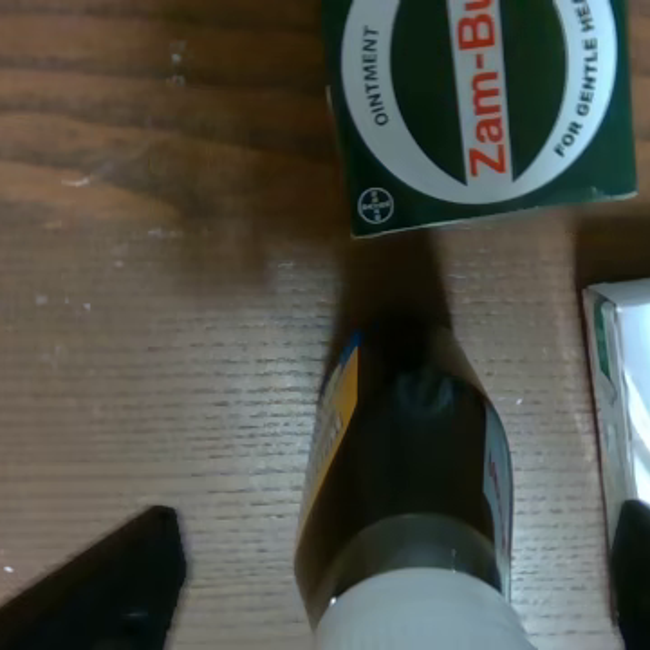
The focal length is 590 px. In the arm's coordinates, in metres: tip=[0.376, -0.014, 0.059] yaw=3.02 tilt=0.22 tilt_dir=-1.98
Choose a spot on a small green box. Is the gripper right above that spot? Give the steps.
Small green box: at (481, 92)
Where the gripper would land: (365, 387)
Gap right in the image ≈ 0.022 m
Gap up in the image ≈ 0.073 m
Image right, in the arm's axes = (cos(yaw), sin(yaw)) = (cos(3.02), sin(3.02)) = (-0.993, 0.121)
Image up, in the arm's axes = (-sin(yaw), cos(yaw)) = (-0.121, -0.993)
Move = gap right × image right + gap up × image up = 0.022 × (-0.993, 0.121) + 0.073 × (-0.121, -0.993) = (-0.031, -0.070) m
New position = tip + move = (0.376, -0.014) + (-0.031, -0.070) = (0.345, -0.084) m
Length of the move = √((-0.031)² + (-0.070)²) = 0.077 m
Lined up (within 0.02 m)? 0.077 ≥ 0.02, so no
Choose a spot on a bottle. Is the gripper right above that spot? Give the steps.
Bottle: at (405, 520)
Where the gripper would land: (365, 387)
Gap right in the image ≈ 0.003 m
Gap up in the image ≈ 0.010 m, ignoring height (the point only appears below the landing spot because of the viewpoint)
Image right, in the arm's axes = (cos(yaw), sin(yaw)) = (cos(3.02), sin(3.02)) = (-0.993, 0.121)
Image up, in the arm's axes = (-sin(yaw), cos(yaw)) = (-0.121, -0.993)
Move = gap right × image right + gap up × image up = 0.003 × (-0.993, 0.121) + 0.010 × (-0.121, -0.993) = (-0.004, -0.010) m
New position = tip + move = (0.376, -0.014) + (-0.004, -0.010) = (0.372, -0.024) m
Length of the move = √((-0.004)² + (-0.010)²) = 0.011 m
Lined up (within 0.02 m)? 0.011 < 0.02, so yes
